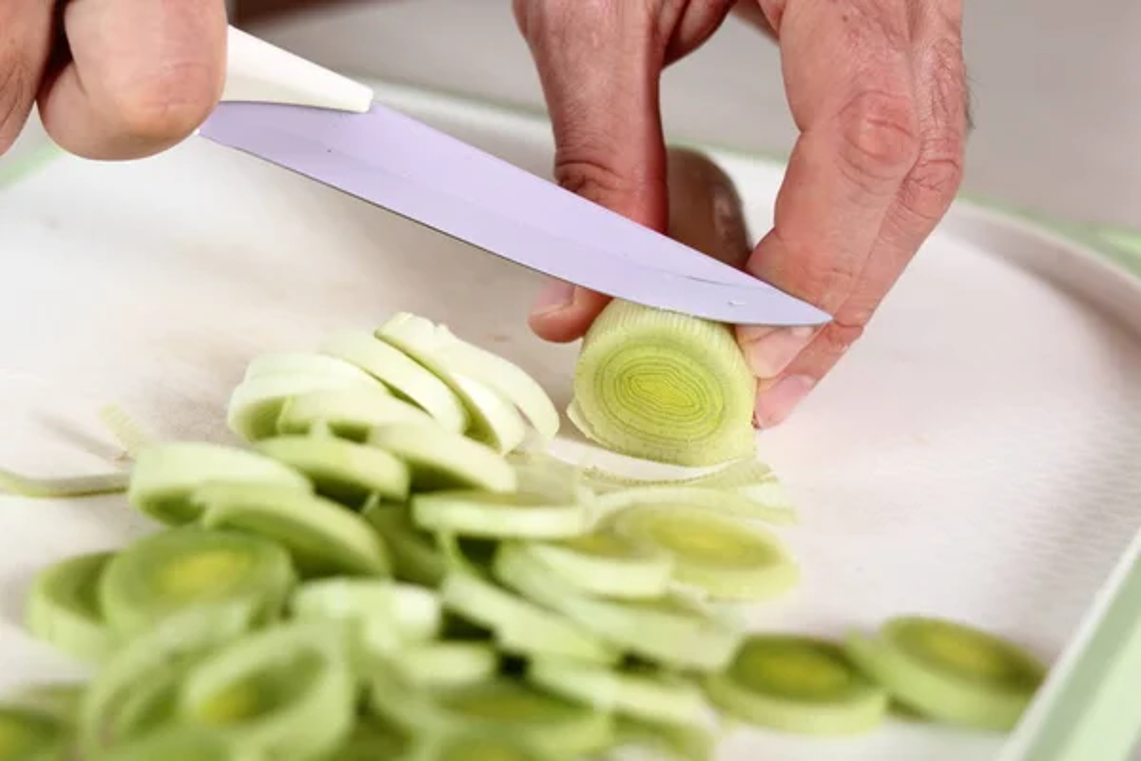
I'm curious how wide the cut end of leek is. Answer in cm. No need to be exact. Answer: 4 centimetres
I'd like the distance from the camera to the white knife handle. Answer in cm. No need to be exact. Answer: 42 centimetres
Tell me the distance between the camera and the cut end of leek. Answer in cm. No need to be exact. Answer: 44 centimetres
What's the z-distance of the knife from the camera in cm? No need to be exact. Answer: 44 centimetres
